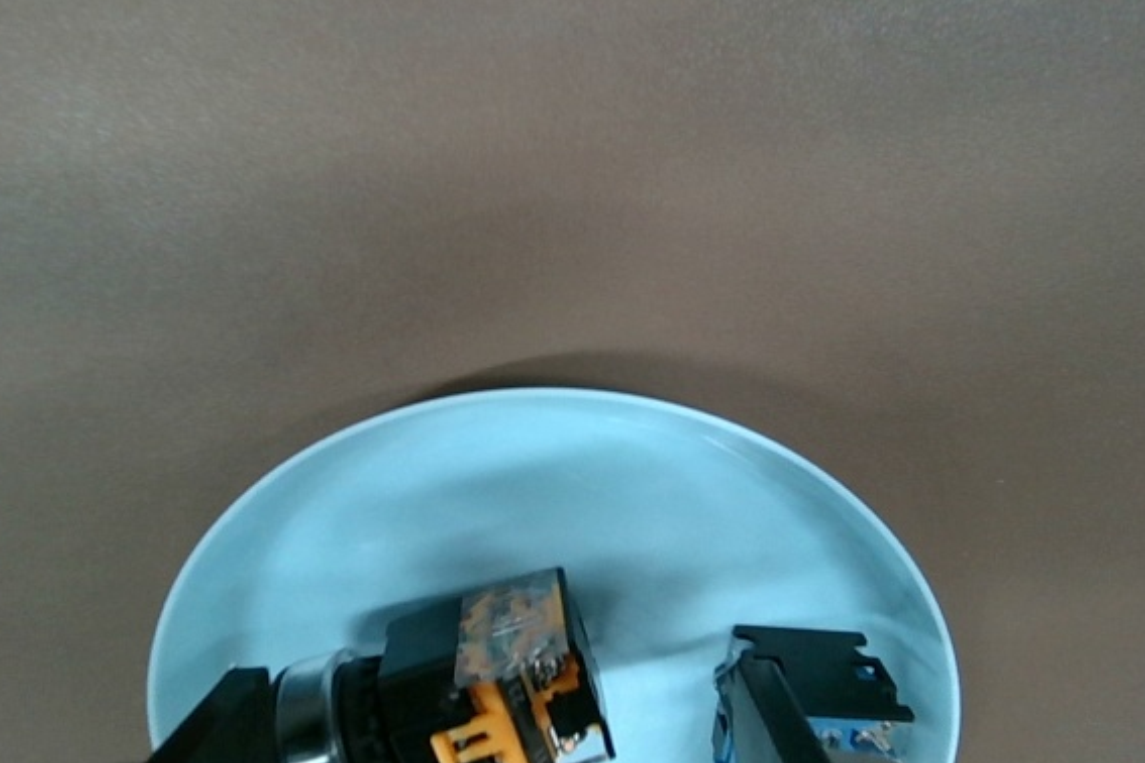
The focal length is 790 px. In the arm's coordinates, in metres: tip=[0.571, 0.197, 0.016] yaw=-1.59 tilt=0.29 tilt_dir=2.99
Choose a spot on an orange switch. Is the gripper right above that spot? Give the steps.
Orange switch: pixel (479, 693)
Where the gripper would land: (508, 679)
Gap right in the picture ≈ -0.005 m
Gap up in the picture ≈ 0.006 m
Picture right, in the arm's axes = (cos(yaw), sin(yaw)) = (cos(-1.59), sin(-1.59)) = (-0.019, -1.000)
Picture up, in the arm's axes = (-sin(yaw), cos(yaw)) = (1.000, -0.019)
Move = gap right × picture right + gap up × picture up = -0.005 × (-0.019, -1.000) + 0.006 × (1.000, -0.019) = (0.006, 0.005) m
New position = tip + move = (0.571, 0.197) + (0.006, 0.005) = (0.577, 0.202) m
Distance to move = √(0.006² + 0.005²) = 0.008 m
Lined up (within 0.02 m)? 0.008 < 0.02, so yes
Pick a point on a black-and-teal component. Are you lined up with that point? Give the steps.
Black-and-teal component: pixel (820, 693)
Where the gripper would land: (508, 679)
Gap right in the picture ≈ 0.066 m
Gap up in the picture ≈ -0.006 m
Picture right, in the arm's axes = (cos(yaw), sin(yaw)) = (cos(-1.59), sin(-1.59)) = (-0.019, -1.000)
Picture up, in the arm's axes = (-sin(yaw), cos(yaw)) = (1.000, -0.019)
Move = gap right × picture right + gap up × picture up = 0.066 × (-0.019, -1.000) + (-0.006) × (1.000, -0.019) = (-0.007, -0.066) m
New position = tip + move = (0.571, 0.197) + (-0.007, -0.066) = (0.564, 0.131) m
Distance to move = √((-0.007)² + (-0.066)²) = 0.066 m
Lined up (within 0.02 m)? 0.066 ≥ 0.02, so no
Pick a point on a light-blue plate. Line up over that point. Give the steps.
Light-blue plate: pixel (570, 479)
Where the gripper would land: (508, 679)
Gap right in the picture ≈ 0.012 m
Gap up in the picture ≈ 0.035 m
Picture right, in the arm's axes = (cos(yaw), sin(yaw)) = (cos(-1.59), sin(-1.59)) = (-0.019, -1.000)
Picture up, in the arm's axes = (-sin(yaw), cos(yaw)) = (1.000, -0.019)
Move = gap right × picture right + gap up × picture up = 0.012 × (-0.019, -1.000) + 0.035 × (1.000, -0.019) = (0.035, -0.013) m
New position = tip + move = (0.571, 0.197) + (0.035, -0.013) = (0.606, 0.184) m
Distance to move = √(0.035² + (-0.013)²) = 0.037 m
Lined up already (within 0.02 m)? 0.037 ≥ 0.02, so no
